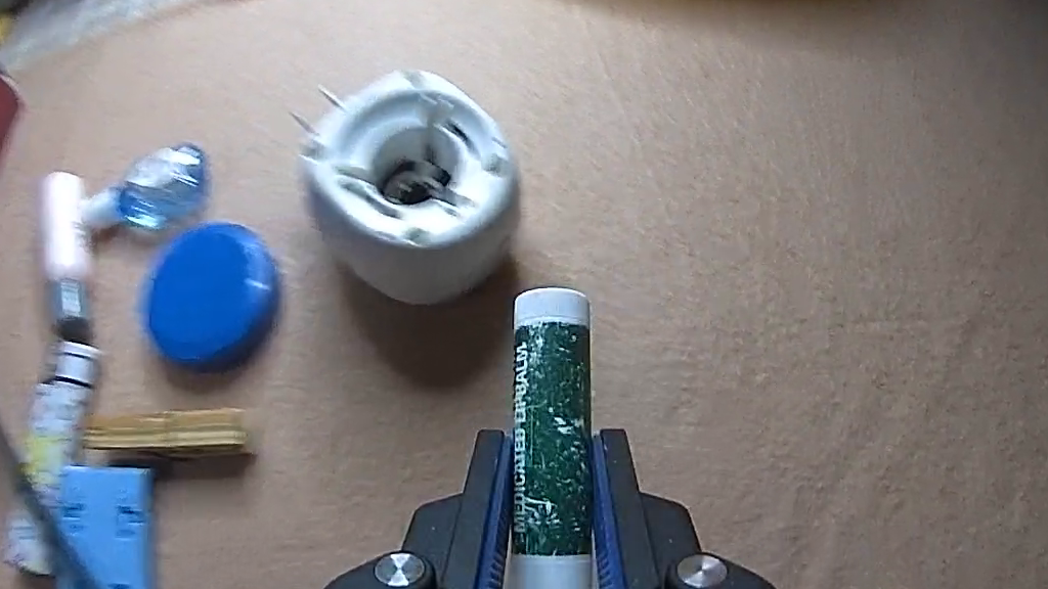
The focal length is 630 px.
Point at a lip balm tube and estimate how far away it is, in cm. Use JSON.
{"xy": [550, 467], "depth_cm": 11.1}
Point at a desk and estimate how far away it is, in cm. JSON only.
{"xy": [906, 211], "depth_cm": 21.2}
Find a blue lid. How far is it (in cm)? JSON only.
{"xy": [210, 308], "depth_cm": 18.0}
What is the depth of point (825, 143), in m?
0.226
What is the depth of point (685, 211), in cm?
21.1
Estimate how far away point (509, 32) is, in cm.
25.4
